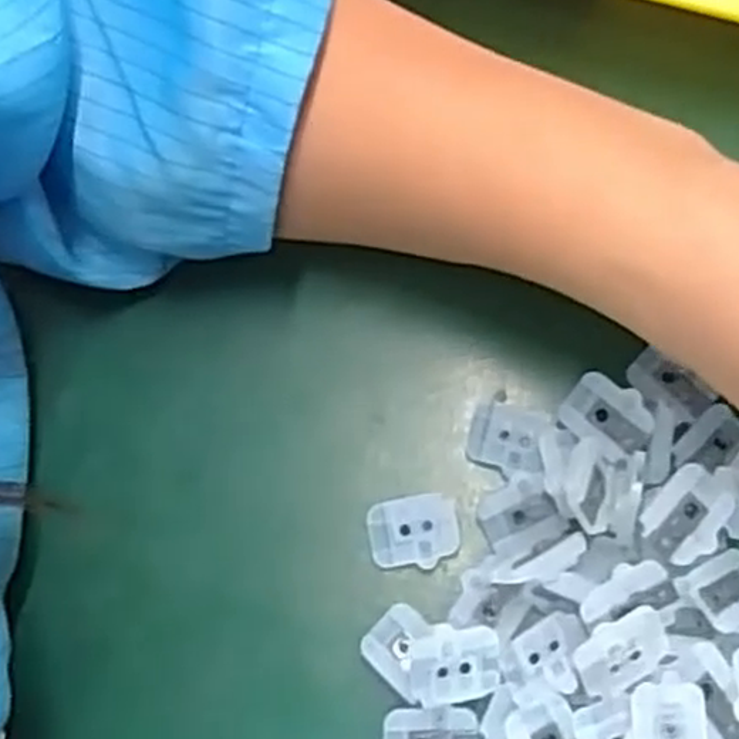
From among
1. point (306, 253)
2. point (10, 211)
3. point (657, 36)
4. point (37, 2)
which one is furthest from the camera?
point (657, 36)

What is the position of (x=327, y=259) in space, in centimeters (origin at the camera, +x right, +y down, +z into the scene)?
(-1.0, -2.9, 26.4)

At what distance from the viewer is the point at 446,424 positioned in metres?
0.256

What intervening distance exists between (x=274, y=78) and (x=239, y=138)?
0.051 feet

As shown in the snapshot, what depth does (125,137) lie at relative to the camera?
0.227m

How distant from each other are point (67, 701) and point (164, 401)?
7.3 centimetres

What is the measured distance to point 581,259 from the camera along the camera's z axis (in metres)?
0.211

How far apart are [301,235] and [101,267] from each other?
0.050m

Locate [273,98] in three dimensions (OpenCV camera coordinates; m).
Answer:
(-0.020, -0.057, 0.214)

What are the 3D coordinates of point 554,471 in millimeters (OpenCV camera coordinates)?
(45, 24, 240)

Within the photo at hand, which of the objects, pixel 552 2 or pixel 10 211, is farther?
pixel 552 2

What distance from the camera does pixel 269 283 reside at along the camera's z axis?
0.268 m

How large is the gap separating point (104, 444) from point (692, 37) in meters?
0.201

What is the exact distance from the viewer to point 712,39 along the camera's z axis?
0.285m

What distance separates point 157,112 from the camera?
8.78 inches

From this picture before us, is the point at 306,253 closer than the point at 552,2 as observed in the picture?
Yes

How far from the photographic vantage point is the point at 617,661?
21.6cm

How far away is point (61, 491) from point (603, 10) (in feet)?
0.659

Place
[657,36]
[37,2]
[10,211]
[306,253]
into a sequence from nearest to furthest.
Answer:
[37,2]
[10,211]
[306,253]
[657,36]

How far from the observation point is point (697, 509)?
228 mm

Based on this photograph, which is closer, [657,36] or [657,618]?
[657,618]

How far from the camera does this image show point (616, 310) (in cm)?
21.8

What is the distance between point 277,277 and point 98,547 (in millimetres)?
80
